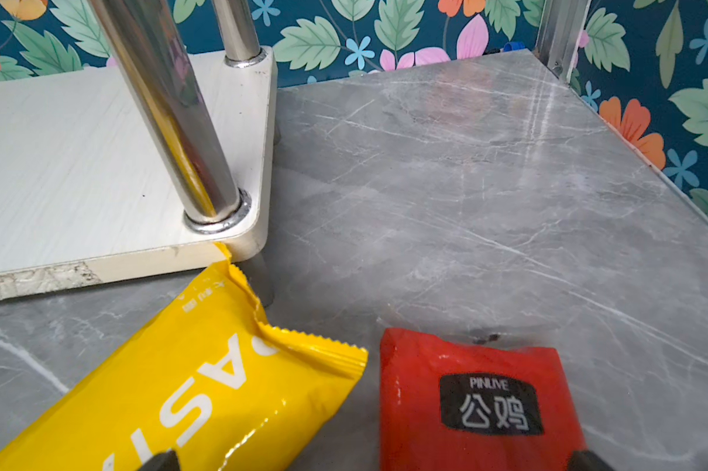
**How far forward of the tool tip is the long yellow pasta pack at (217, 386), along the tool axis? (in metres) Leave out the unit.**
0.031

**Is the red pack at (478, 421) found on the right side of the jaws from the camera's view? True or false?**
true

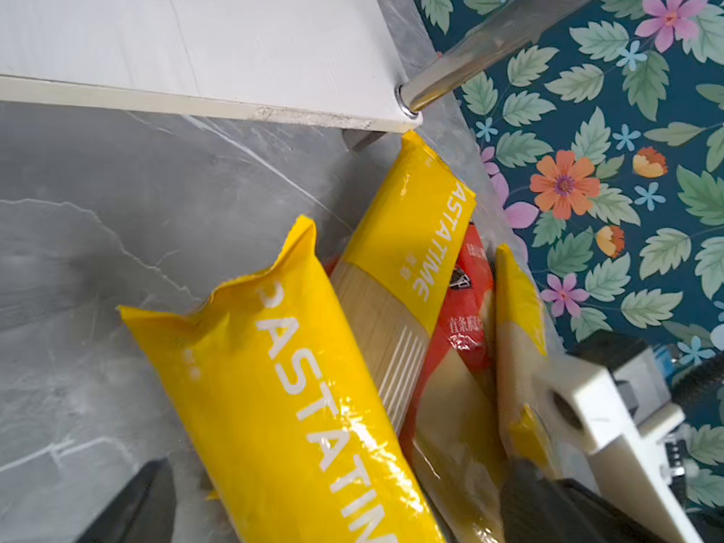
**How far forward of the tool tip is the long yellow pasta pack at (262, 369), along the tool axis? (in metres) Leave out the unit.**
0.086

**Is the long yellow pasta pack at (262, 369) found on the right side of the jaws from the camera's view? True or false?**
false

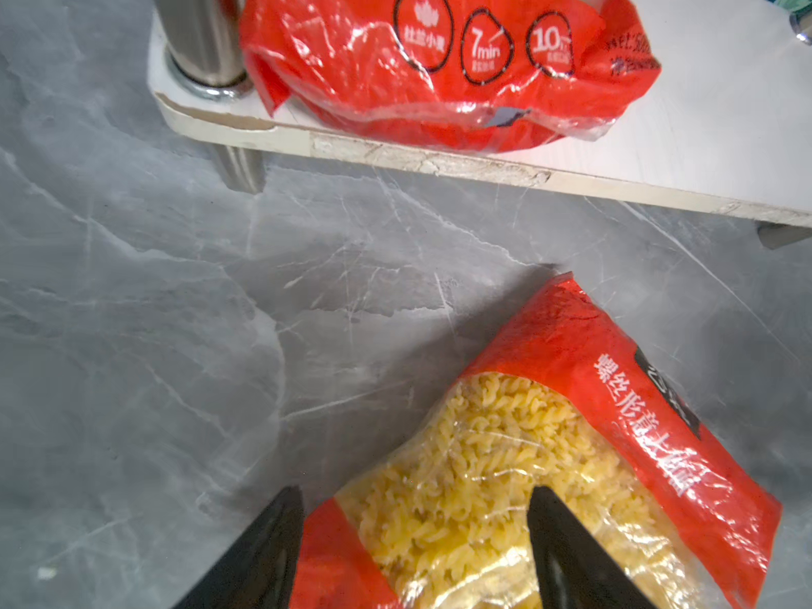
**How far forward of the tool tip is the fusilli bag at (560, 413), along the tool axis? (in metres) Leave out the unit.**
0.061

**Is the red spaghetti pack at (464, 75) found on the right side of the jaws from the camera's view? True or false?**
true

